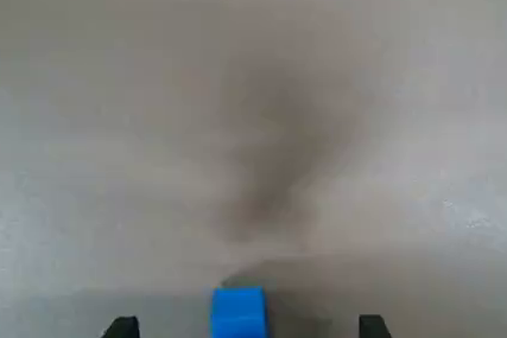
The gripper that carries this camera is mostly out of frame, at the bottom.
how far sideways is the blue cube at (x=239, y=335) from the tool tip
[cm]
left by 0.4 centimeters
